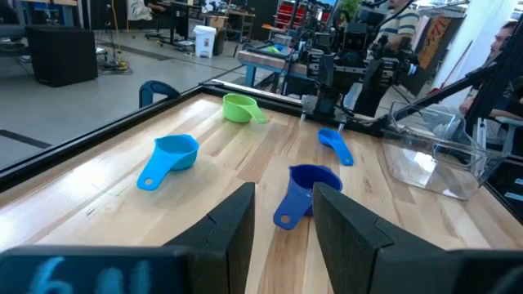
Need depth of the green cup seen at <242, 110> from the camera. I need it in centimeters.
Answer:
Relative to the camera, the green cup seen at <242, 110> sits at a depth of 61.4 centimeters.
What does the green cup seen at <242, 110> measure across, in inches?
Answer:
Side to side, the width of the green cup seen at <242, 110> is about 3.5 inches.
